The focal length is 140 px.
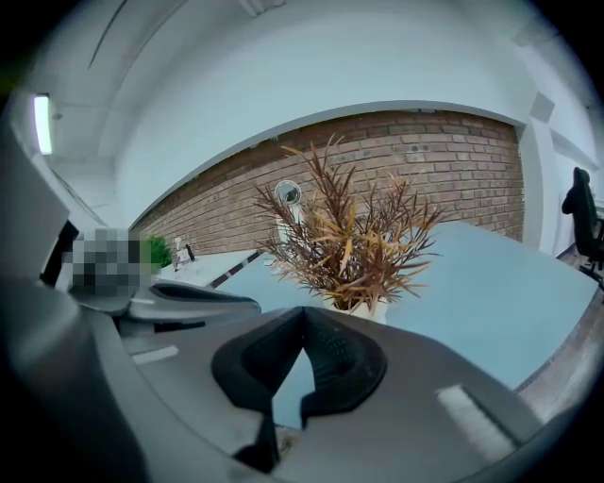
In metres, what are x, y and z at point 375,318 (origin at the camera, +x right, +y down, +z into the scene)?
(0.106, 0.120, 0.182)

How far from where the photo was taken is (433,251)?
401 mm

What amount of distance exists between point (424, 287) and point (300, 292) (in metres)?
0.315

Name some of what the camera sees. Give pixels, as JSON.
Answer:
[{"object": "plant", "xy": [355, 236]}]

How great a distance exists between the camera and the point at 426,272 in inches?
12.33

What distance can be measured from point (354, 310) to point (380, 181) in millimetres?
599

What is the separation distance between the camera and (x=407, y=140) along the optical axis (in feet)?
1.649

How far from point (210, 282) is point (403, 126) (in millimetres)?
1211

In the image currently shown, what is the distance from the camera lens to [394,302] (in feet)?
0.838

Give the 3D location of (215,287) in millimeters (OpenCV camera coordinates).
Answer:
(-452, 254, 642)

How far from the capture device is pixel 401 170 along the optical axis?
541 mm

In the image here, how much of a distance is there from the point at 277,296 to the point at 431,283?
40.2cm

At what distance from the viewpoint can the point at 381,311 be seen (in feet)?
0.607

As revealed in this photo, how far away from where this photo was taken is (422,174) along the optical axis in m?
0.525

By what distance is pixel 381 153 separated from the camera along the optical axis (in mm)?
540
